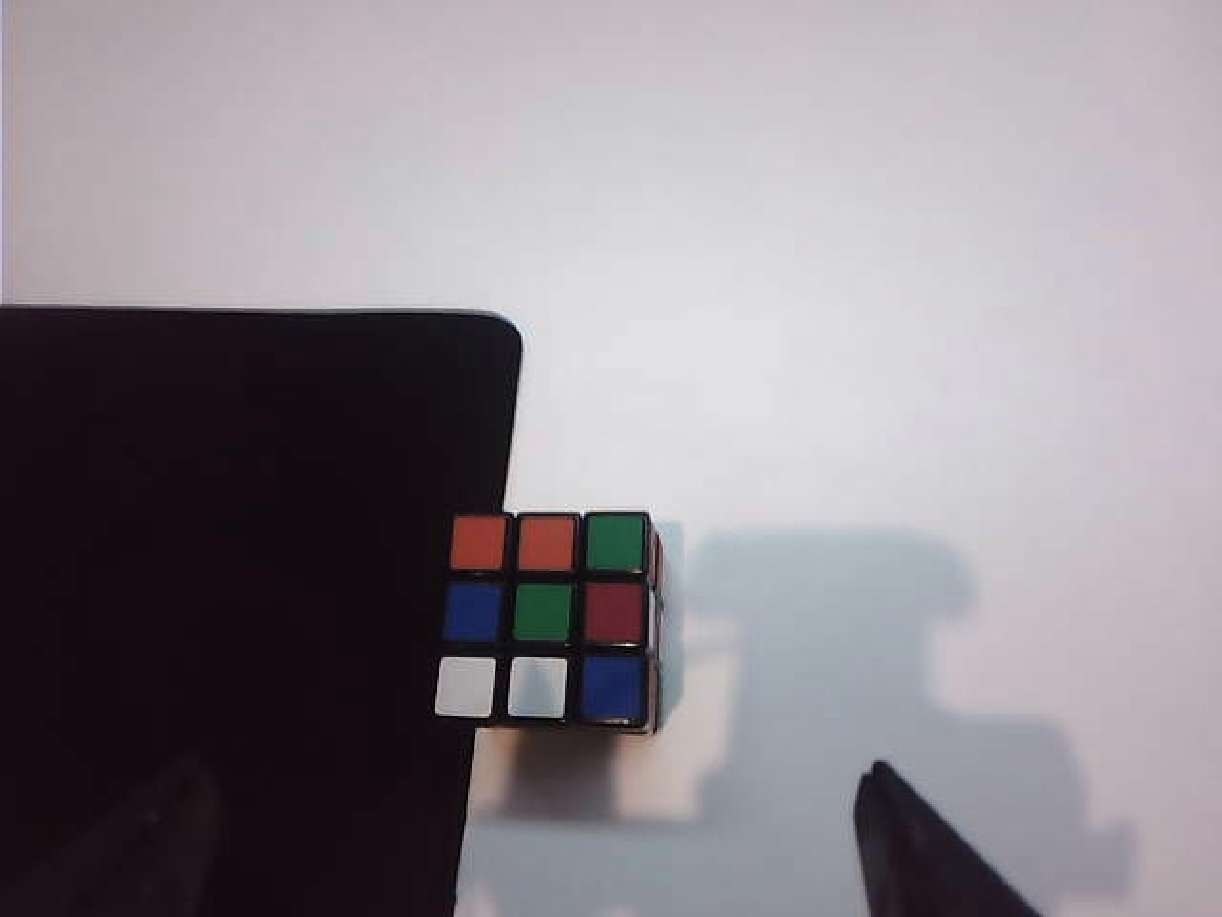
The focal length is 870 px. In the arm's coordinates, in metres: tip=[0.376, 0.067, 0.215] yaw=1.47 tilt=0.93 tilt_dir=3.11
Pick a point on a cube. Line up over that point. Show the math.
Cube: at (554, 593)
Going straight down, the gripper lands at: (651, 798)
Offset right in the picture ≈ -0.022 m
Offset up in the picture ≈ 0.050 m
Picture right, in the arm's axes = (cos(yaw), sin(yaw)) = (cos(1.47), sin(1.47)) = (0.101, 0.995)
Picture up, in the arm's axes = (-sin(yaw), cos(yaw)) = (-0.995, 0.101)
Move = offset right * picture right + offset up * picture up = -0.022 * (0.101, 0.995) + 0.050 * (-0.995, 0.101) = (-0.052, -0.017) m
Target = tip + move = (0.376, 0.067) + (-0.052, -0.017) = (0.324, 0.050) m
Length of the move = sqrt((-0.052)^2 + (-0.017)^2) = 0.055 m
Lined up already (within 0.02 m)? 0.055 >= 0.02, so no
